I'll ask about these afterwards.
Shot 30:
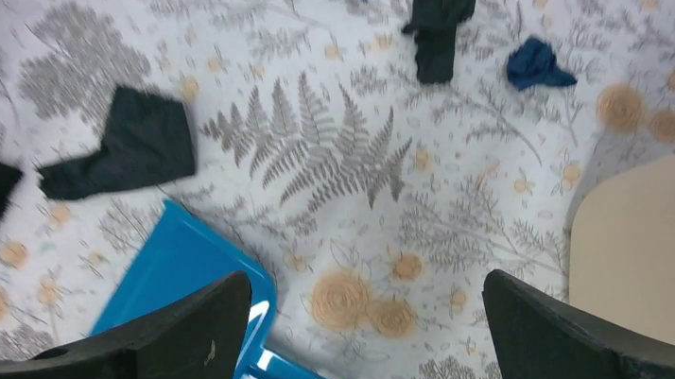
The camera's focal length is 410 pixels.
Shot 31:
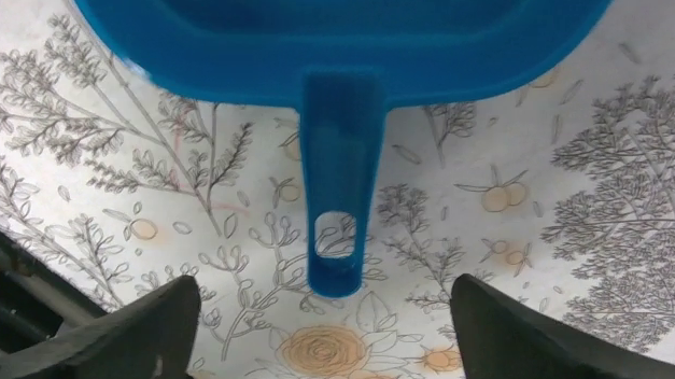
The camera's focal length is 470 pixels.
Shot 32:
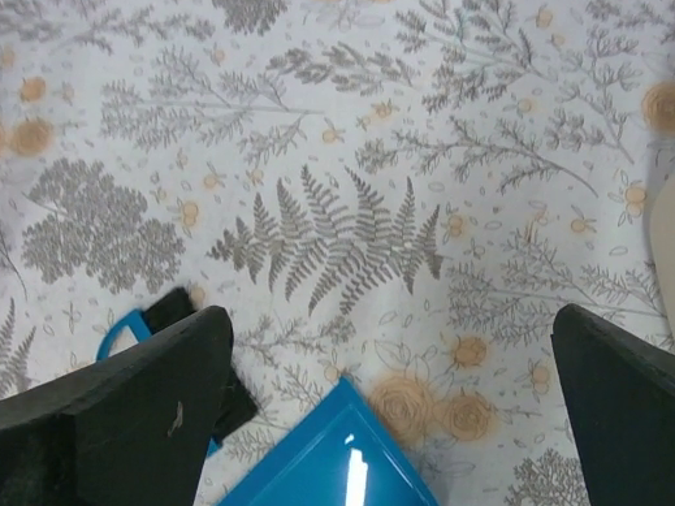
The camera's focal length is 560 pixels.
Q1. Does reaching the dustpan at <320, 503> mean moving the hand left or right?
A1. Left.

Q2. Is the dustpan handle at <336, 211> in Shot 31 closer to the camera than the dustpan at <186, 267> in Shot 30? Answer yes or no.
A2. Yes.

